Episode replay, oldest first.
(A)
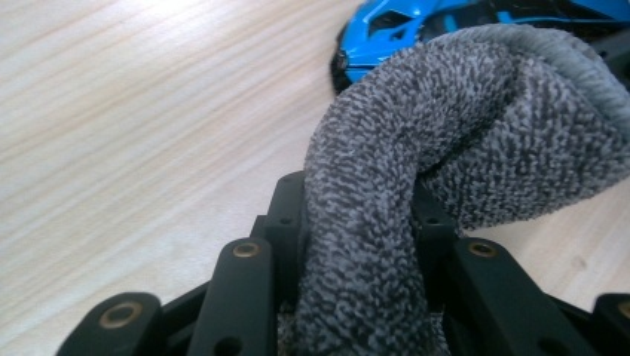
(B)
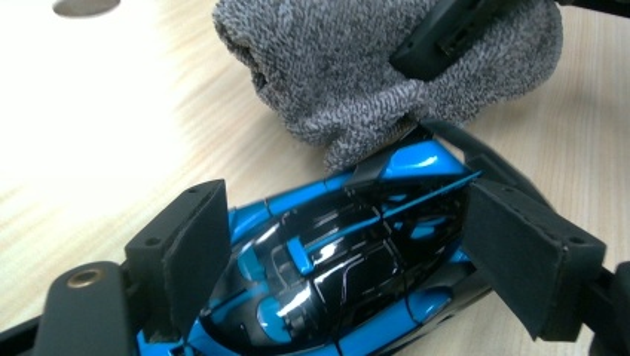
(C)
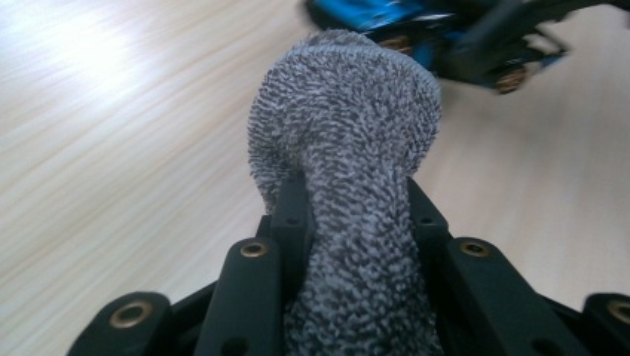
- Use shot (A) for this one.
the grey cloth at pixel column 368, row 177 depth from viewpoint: 7.2 centimeters.
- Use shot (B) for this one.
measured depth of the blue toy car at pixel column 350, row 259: 9.7 centimeters.
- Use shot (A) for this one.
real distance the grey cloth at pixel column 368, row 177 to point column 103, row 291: 9.7 centimeters.
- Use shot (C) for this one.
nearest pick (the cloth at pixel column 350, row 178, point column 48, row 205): The cloth at pixel column 350, row 178.
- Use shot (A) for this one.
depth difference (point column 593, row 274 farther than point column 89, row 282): 2.3 centimeters.
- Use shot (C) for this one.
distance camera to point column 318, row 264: 6.6 centimeters.
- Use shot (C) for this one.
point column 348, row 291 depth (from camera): 6.1 centimeters.
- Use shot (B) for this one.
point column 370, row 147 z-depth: 13.9 centimeters.
